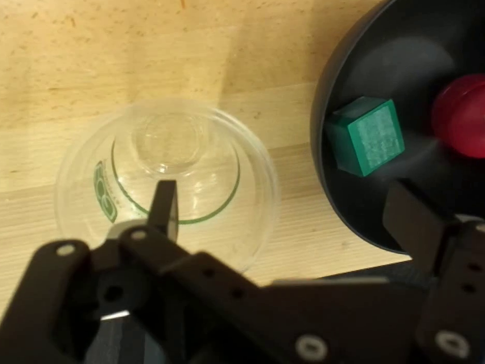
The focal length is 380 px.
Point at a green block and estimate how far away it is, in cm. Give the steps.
Location: (374, 136)
Edges: (353, 100), (377, 169)
Size in pixels = sqrt((377 - 353)**2 + (169 - 100)**2) = 73 px
True size ~ 4.9 cm
Distance = focal length * true size / size in pixels = 380 * 4.9 / 73 = 25.5 cm
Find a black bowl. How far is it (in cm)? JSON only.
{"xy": [358, 224], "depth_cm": 23.9}
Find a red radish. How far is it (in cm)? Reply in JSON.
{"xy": [482, 116], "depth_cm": 23.4}
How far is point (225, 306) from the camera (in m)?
0.079
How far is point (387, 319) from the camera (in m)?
0.083
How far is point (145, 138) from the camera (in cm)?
26.0
